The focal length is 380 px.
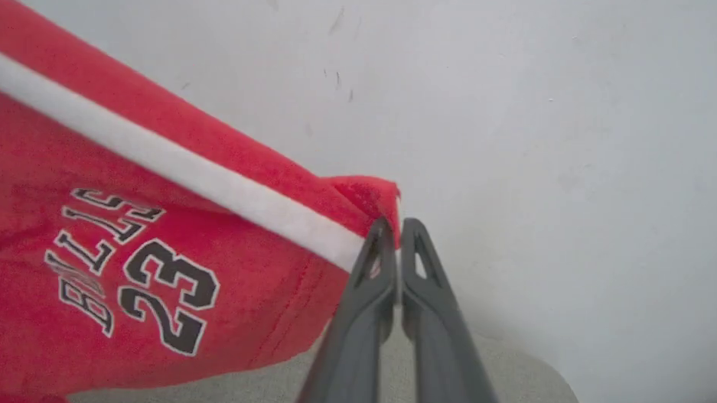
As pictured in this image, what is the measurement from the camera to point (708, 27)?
0.906ft

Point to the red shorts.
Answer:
(25,213)

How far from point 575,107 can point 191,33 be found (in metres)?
0.396

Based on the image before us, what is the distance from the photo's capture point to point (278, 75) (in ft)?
1.320

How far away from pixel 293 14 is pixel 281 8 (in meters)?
0.012

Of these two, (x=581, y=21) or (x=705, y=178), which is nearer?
(x=581, y=21)

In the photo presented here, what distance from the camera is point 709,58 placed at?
291 mm

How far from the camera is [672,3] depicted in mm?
273

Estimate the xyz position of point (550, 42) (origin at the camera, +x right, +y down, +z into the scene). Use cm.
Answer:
(17.3, -14.4, 31.6)

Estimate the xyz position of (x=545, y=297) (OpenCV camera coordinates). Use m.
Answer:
(0.281, 0.147, 0.553)

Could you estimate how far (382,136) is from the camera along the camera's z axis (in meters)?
0.424

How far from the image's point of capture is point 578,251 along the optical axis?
0.476 metres

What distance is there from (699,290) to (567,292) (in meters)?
0.175

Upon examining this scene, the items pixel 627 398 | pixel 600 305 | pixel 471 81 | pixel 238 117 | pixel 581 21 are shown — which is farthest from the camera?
pixel 627 398

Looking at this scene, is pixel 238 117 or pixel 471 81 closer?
pixel 471 81

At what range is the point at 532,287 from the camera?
0.545m

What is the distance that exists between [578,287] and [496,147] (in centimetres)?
27.5

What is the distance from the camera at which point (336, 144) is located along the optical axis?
445mm
